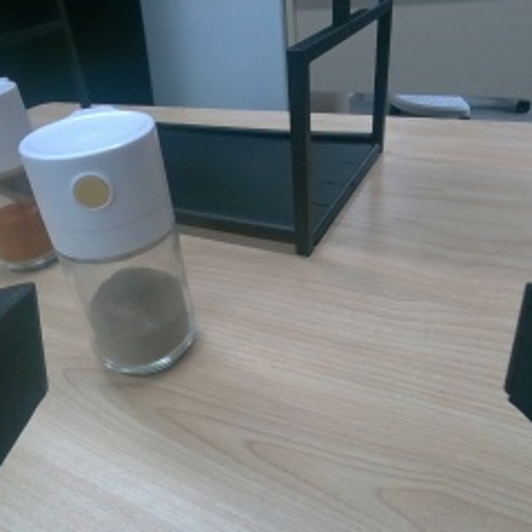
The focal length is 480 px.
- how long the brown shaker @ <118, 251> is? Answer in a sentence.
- It's about 0.156 m long.
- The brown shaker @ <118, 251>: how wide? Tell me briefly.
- Best guess: 0.062 m.
